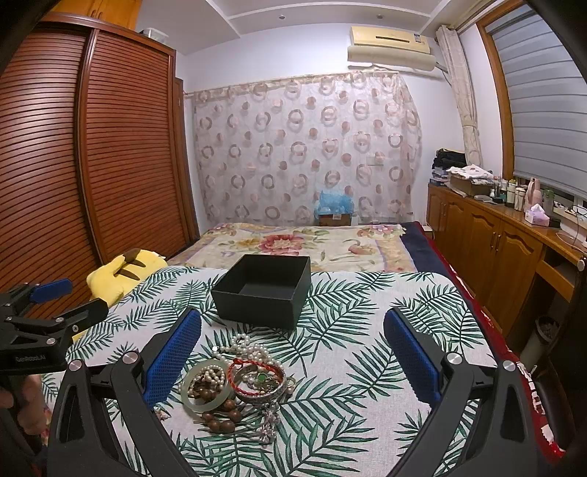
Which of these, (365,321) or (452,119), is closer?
(365,321)

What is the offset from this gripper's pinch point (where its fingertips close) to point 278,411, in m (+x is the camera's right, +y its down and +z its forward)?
(-0.016, 0.138, 0.066)

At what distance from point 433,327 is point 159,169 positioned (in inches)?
57.14

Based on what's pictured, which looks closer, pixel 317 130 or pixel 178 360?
pixel 178 360

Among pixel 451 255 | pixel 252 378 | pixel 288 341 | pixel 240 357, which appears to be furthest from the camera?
pixel 451 255

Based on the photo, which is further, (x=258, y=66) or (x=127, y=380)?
(x=258, y=66)

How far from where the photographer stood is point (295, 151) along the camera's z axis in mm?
2073

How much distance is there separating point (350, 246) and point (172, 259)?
100.1 cm

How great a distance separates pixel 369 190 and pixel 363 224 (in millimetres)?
355

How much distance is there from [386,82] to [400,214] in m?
1.37

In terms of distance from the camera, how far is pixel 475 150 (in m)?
1.39

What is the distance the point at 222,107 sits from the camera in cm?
195.9

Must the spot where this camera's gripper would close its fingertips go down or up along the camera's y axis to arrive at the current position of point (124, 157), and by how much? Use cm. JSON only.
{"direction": "up", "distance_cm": 49.1}

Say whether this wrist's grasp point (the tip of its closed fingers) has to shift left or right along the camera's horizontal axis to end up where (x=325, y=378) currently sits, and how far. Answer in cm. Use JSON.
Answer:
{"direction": "right", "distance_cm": 3.7}

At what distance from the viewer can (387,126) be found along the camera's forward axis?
180.7cm

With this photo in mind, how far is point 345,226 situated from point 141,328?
1387 millimetres

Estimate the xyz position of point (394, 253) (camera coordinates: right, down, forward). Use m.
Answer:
(0.543, 0.033, 1.124)

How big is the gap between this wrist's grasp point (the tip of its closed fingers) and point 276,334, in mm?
202

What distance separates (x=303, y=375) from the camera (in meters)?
0.24

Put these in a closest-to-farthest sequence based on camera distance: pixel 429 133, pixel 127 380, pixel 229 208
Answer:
1. pixel 127 380
2. pixel 429 133
3. pixel 229 208

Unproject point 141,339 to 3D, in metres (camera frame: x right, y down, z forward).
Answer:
(-0.254, 0.154, 0.294)

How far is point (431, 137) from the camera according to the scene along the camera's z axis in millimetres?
1763

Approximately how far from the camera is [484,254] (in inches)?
43.22

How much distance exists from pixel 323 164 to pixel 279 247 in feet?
3.90

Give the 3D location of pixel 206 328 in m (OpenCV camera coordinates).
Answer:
(-0.137, 0.128, 0.326)

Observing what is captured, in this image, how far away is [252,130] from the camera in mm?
2029

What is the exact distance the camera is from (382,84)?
1648mm
